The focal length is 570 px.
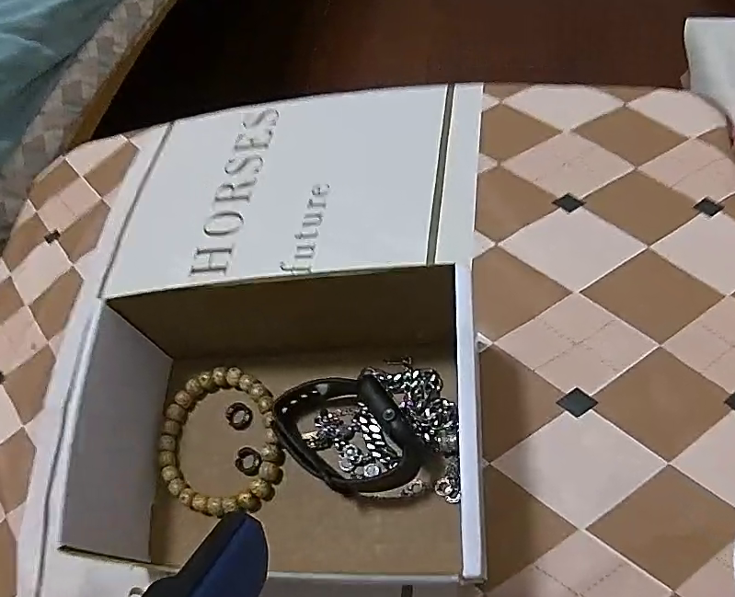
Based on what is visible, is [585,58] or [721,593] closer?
[721,593]

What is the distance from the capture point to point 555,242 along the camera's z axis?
29.7 centimetres

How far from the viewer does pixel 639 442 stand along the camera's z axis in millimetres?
232

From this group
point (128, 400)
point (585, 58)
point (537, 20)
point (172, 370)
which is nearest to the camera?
point (128, 400)

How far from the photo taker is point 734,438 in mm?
219

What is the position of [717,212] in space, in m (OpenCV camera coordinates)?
(0.199, -0.055, 0.281)

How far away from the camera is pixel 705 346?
0.246 metres

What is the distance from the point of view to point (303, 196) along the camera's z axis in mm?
356

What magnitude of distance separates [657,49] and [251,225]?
1.065 metres

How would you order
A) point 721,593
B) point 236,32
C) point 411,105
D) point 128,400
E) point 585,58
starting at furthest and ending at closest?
point 236,32, point 585,58, point 411,105, point 128,400, point 721,593

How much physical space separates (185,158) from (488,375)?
0.282 m

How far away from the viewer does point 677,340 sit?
25.1cm

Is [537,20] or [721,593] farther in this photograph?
[537,20]

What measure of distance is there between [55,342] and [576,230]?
1.130 ft

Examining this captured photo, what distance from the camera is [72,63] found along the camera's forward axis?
577 millimetres

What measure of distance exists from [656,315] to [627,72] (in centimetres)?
94.3

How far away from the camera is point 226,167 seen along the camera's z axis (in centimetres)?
38.9

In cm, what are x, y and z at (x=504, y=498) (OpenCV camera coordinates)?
(5.9, 8.9, 23.7)

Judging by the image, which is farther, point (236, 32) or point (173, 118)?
point (236, 32)

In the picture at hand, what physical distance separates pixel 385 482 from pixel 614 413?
0.363ft

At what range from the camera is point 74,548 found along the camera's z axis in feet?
0.688

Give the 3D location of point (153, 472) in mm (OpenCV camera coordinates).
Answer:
(-119, 88, 281)

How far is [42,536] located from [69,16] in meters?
0.553
